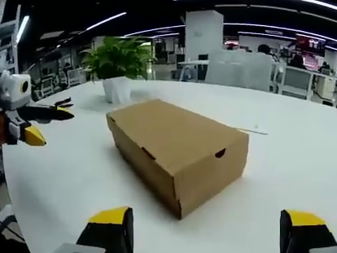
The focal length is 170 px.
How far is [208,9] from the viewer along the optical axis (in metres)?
4.518

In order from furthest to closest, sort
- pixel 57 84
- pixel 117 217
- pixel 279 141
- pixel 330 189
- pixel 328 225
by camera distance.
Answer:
pixel 57 84 > pixel 279 141 > pixel 330 189 > pixel 328 225 > pixel 117 217

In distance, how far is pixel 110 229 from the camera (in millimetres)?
75

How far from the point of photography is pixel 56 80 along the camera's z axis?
15.205 feet

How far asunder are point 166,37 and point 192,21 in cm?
109.0

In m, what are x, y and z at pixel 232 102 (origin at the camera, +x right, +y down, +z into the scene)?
(0.279, -0.107, 0.715)

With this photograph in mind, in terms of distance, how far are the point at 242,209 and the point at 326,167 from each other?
26.3cm

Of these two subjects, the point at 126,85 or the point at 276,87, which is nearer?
the point at 126,85

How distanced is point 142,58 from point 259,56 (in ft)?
2.516

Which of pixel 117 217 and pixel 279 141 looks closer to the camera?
pixel 117 217

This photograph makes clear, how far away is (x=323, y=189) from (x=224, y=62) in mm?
1070

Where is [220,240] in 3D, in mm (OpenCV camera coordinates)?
(64, 156, 189)

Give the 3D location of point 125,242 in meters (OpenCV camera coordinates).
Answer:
(-0.026, 0.059, 0.073)

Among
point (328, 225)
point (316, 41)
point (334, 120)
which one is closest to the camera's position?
point (328, 225)

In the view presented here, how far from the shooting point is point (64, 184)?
0.313 meters

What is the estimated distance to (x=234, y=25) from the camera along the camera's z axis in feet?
15.822

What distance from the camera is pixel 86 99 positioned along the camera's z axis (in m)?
0.977

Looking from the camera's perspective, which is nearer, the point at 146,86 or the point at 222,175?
the point at 222,175

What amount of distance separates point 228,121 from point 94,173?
426 mm

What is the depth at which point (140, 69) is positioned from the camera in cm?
80.2

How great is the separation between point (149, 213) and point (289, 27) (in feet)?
21.021

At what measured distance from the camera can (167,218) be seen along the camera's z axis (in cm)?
23.6

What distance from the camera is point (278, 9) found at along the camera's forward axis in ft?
10.975
